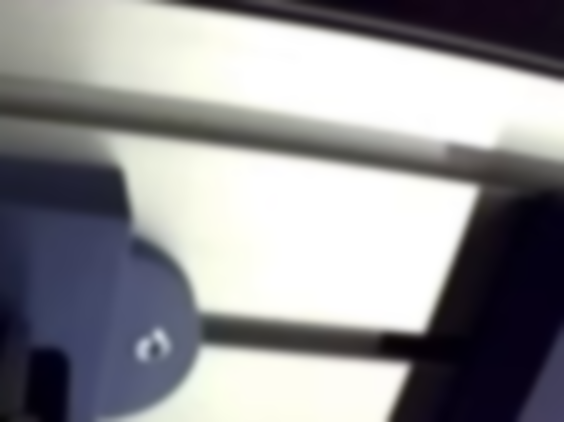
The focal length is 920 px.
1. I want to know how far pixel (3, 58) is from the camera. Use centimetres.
It's 17.7 cm away.
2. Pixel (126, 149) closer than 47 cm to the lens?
yes
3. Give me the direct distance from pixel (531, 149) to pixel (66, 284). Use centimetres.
Close to 11.2 cm.
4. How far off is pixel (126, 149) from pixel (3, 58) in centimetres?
My estimate is 3.2 cm.
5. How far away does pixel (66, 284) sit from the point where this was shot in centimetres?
17.4 cm from the camera.
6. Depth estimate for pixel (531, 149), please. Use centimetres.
I'd estimate 21.3 cm.
